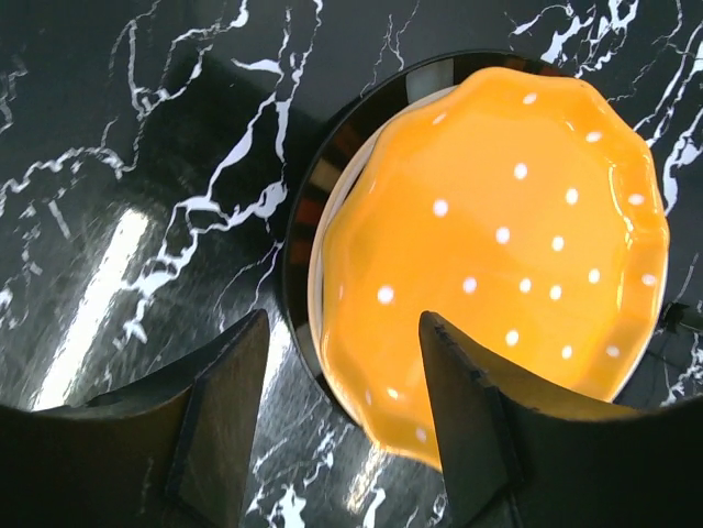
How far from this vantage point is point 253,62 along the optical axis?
0.207 m

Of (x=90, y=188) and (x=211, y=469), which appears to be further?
(x=90, y=188)

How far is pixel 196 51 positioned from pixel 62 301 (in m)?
0.135

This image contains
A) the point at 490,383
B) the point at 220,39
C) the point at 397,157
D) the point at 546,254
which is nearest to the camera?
the point at 490,383

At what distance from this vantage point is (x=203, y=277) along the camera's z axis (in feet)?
0.721

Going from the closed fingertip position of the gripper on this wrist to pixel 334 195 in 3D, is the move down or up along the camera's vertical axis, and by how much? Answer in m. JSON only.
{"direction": "up", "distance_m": 0.051}

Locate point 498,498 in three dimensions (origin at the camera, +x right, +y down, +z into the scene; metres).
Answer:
(0.026, 0.041, 0.076)

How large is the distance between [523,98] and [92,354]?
0.240 meters

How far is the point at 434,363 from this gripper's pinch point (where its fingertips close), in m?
0.034

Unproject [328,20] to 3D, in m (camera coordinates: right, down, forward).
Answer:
(-0.012, -0.124, 0.213)

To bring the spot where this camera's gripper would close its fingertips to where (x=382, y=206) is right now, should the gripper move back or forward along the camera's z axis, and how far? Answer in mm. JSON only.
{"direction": "forward", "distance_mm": 36}

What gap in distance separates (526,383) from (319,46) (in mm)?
193

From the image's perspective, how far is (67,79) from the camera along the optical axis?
18.8 cm

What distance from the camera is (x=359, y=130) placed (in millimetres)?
202

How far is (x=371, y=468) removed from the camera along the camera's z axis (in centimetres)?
27.1

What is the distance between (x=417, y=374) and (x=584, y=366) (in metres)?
0.104

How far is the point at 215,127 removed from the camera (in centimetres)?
20.8

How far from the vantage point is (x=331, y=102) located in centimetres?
22.1

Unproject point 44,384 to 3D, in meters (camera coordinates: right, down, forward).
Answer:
(-0.152, 0.057, 0.208)

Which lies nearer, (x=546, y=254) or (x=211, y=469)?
(x=211, y=469)

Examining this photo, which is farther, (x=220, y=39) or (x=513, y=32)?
(x=513, y=32)

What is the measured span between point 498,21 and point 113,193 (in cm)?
22.3

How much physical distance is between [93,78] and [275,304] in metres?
0.135

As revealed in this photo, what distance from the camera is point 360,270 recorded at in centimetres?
19.1

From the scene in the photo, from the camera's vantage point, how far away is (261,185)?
219 millimetres

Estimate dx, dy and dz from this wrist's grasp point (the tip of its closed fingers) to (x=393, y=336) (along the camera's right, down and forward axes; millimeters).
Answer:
(22, 14, 59)

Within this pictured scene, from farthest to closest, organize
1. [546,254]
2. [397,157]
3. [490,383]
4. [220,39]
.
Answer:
[546,254] → [220,39] → [397,157] → [490,383]
